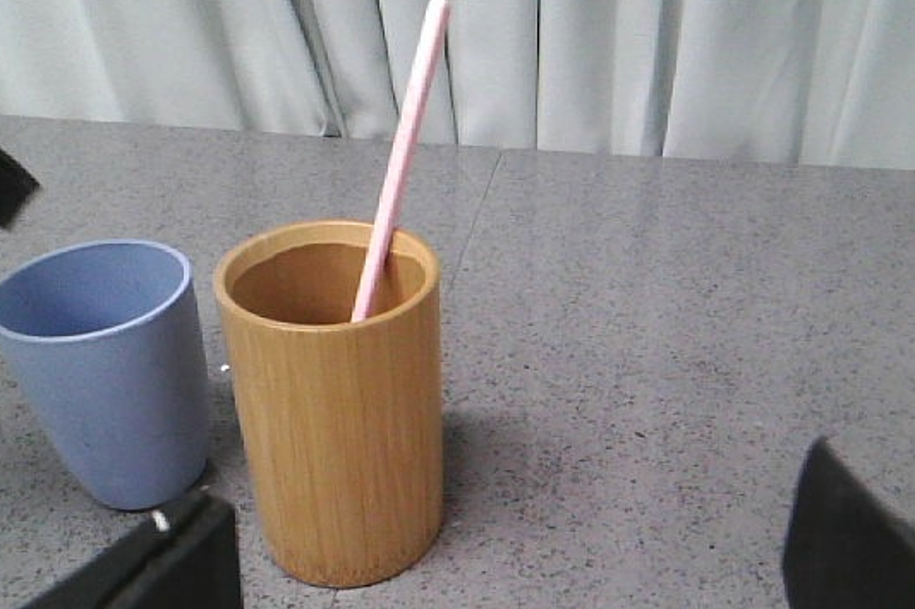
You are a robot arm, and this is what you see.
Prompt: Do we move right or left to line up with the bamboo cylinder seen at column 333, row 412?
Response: left

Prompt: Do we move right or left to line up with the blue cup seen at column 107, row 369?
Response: left

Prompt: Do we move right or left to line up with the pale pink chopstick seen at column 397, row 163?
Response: left

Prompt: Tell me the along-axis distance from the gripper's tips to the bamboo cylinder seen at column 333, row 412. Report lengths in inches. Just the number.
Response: 6.7

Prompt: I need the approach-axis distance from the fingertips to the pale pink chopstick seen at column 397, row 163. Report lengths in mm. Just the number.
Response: 226

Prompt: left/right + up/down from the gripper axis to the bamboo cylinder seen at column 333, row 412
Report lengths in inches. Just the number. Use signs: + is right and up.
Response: [-2.4, -2.6]

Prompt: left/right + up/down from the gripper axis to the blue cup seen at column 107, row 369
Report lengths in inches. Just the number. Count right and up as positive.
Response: [-6.0, -2.6]

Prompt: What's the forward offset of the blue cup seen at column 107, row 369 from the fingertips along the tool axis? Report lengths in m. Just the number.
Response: 0.203

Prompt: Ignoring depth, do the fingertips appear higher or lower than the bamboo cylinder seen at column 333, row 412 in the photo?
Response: lower

